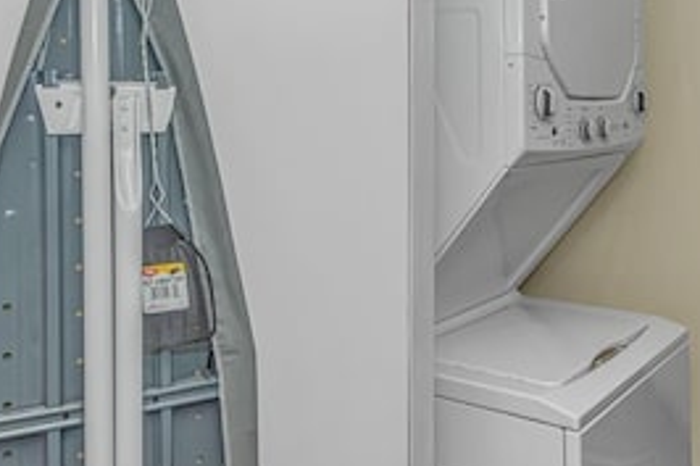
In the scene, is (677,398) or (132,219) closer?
(132,219)

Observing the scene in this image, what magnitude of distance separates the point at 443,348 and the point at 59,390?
109cm

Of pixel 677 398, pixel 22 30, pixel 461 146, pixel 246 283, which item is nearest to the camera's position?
pixel 22 30

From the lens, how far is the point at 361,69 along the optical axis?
1.33 m

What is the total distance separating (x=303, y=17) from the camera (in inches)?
49.4

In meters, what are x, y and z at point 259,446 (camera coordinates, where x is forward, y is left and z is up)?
(1.27, 0.13, -0.30)

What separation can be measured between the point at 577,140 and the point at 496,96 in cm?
29

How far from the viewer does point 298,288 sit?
131 cm

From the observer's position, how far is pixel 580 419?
1682 mm

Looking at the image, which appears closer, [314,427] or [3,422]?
[3,422]

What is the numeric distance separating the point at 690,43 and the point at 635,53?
0.90 ft

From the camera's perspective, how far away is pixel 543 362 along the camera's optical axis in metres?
1.92

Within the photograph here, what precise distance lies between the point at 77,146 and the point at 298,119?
338 mm

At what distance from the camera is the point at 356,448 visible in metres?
1.41

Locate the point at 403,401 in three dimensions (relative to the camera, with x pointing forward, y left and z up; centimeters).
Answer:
(147, -9, -27)

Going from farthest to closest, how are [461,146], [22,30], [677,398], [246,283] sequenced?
[677,398]
[461,146]
[246,283]
[22,30]

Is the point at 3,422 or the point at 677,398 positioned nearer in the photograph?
the point at 3,422

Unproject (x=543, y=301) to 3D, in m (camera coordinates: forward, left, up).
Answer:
(2.62, -0.58, -0.20)

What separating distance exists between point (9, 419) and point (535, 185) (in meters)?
1.35

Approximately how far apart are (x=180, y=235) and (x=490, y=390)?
87cm

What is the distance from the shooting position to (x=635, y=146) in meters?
2.32

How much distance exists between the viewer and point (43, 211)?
106cm

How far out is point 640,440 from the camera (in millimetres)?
1972
